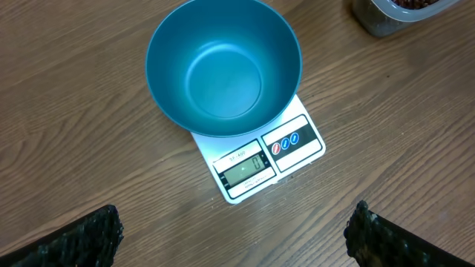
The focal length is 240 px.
- Does the glossy blue bowl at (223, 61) lie closer than 40 cm to the tips of the claw? Answer yes or no.
- Yes.
- Distance of the white scale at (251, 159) from the gripper fingertips?
- It's 22.3 cm.
